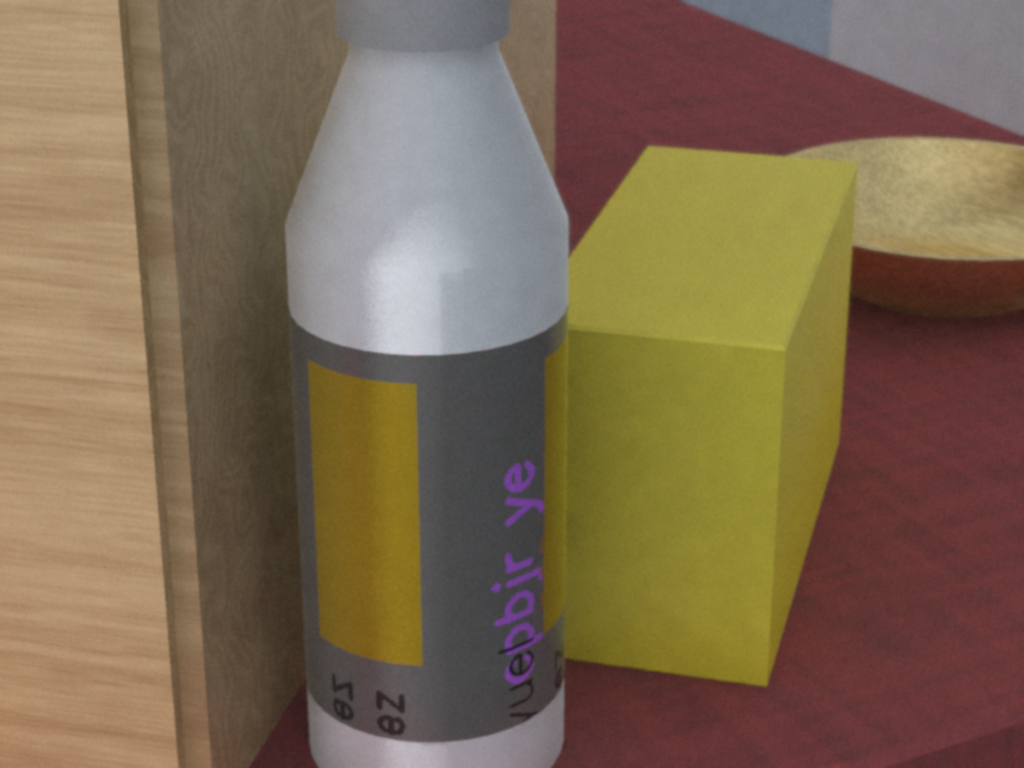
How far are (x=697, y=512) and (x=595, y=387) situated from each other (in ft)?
0.11

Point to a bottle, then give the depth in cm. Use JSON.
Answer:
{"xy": [430, 401], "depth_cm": 36.0}

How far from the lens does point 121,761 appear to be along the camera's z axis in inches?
15.20

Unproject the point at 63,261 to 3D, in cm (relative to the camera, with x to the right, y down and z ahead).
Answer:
(-7.5, -2.0, 34.7)

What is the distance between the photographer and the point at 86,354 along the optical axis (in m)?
0.35

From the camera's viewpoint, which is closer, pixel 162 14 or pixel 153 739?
pixel 162 14

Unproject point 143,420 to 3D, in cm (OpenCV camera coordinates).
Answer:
(-6.3, 0.6, 35.5)

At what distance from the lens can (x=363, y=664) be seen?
0.39 meters

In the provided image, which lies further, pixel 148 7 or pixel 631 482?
pixel 631 482

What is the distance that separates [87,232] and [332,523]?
7.1cm

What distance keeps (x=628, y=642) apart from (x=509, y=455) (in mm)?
83

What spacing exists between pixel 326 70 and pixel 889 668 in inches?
6.75

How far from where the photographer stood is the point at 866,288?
608 mm

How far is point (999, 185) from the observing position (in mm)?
678

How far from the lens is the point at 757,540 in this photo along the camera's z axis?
1.376ft

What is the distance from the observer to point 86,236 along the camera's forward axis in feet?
1.13

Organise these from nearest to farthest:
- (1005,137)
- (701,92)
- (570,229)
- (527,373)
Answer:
(527,373) → (570,229) → (1005,137) → (701,92)

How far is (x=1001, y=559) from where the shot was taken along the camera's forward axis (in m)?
0.48
